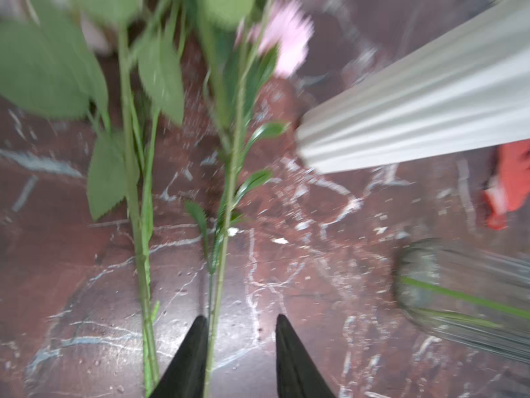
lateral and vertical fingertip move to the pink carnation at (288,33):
Right 1 inch, up 4 inches
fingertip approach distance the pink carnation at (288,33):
4 inches
